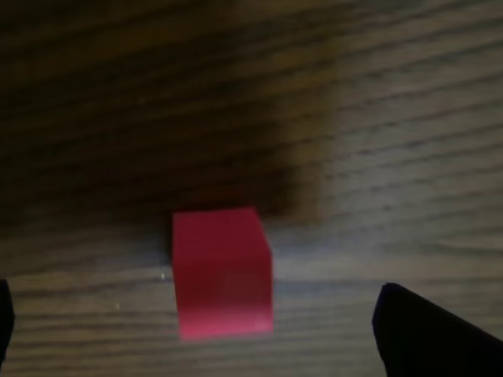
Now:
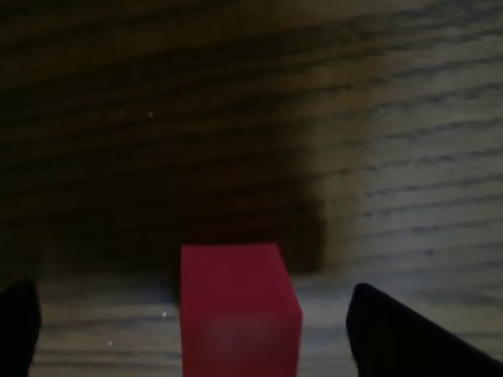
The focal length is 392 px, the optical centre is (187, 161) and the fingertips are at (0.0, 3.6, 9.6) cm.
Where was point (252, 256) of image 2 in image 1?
[233, 220]
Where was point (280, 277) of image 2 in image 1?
[257, 236]
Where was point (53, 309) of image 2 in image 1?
[64, 276]
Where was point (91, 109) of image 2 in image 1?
[90, 100]
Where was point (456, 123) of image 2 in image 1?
[395, 95]
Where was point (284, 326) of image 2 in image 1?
[259, 272]
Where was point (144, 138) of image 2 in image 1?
[136, 121]
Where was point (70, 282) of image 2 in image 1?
[78, 250]
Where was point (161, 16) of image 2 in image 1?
[143, 19]
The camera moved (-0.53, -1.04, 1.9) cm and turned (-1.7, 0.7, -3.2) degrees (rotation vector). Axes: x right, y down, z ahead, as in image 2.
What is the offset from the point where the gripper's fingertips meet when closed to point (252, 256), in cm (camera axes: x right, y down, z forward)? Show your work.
Same point in image 1: (233, 220)
Lens distortion: small
Corrected for the turn = (233, 220) rotated by (1.7, -0.7, 3.2) degrees = (225, 210)
Shift in y = 210 − 256 = -46 px
Pixels from centre = 210 − 161 = 49 px
Depth = (focal length × move down − pixels from centre × move ahead) ÷ shift = (392 × (-1.04) − 49 × 1.9) ÷ (-46) = (-407.68 − 93.1) ÷ (-46) = -500.78 ÷ (-46) = 10.9 cm
Right of the camera = (x − centre x) × depth ÷ focal length = (252 − 187) × 10.9 ÷ 392 = 1.8 cm
Down from the camera = (y − centre y) × depth ÷ focal length = (256 − 161) × 10.9 ÷ 392 = 2.6 cm
From the fingertips = (right, down, depth) − fingertips = (1.8, 2.6, 10.9) − (0.0, 3.6, 9.6) = (1.8, -1.0, 1.3) cm
Would closing now pinch that exact spot? no
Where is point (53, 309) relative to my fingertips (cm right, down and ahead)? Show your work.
Same point in image 1: (64, 276)
Lens distortion: small
Corrected for the turn = (64, 276) rotated by (1.7, -0.7, 3.2) degrees = (54, 257)
Shift in y = 257 − 309 = -52 px
Pixels from centre = 257 − 161 = 96 px
Depth = (focal length × move down − pixels from centre × move ahead) ÷ shift = (392 × (-1.04) − 96 × 1.9) ÷ (-52) = (-407.68 − 182.4) ÷ (-52) = -590.08 ÷ (-52) = 11.3 cm
Right of the camera = (x − centre x) × depth ÷ focal length = (53 − 187) × 11.3 ÷ 392 = -3.9 cm
Down from the camera = (y − centre y) × depth ÷ focal length = (309 − 161) × 11.3 ÷ 392 = 4.3 cm
From the fingertips = (right, down, depth) − fingertips = (-3.9, 4.3, 11.3) − (0.0, 3.6, 9.6) = (-3.9, 0.7, 1.7) cm
Would closing now pinch that exact spot? maybe
